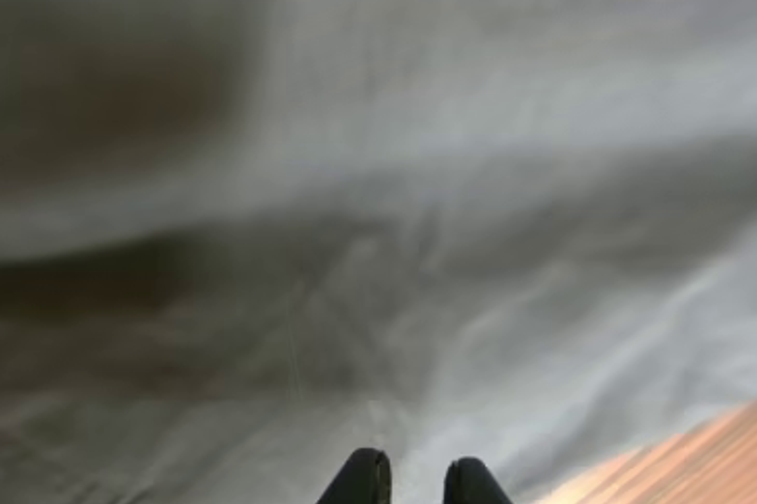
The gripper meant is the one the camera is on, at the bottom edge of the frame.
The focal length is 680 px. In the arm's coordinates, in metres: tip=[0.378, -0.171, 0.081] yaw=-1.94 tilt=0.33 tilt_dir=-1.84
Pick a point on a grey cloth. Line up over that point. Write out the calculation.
Grey cloth: at (283, 169)
Spot straight below the gripper: (308, 240)
Error right in the image ≈ -0.005 m
Error up in the image ≈ 0.019 m
Image right, in the arm's axes = (cos(yaw), sin(yaw)) = (cos(-1.94), sin(-1.94)) = (-0.361, -0.933)
Image up, in the arm's axes = (-sin(yaw), cos(yaw)) = (0.933, -0.361)
Move = error right · image right + error up · image up = -0.005 · (-0.361, -0.933) + 0.019 · (0.933, -0.361) = (0.020, -0.002) m
Goal = tip + move = (0.378, -0.171) + (0.020, -0.002) = (0.398, -0.173) m
Distance to move = √(0.020² + (-0.002)²) = 0.02010 m
Lined up before moving (within 0.02 m)? 0.02010 ≥ 0.02, so no
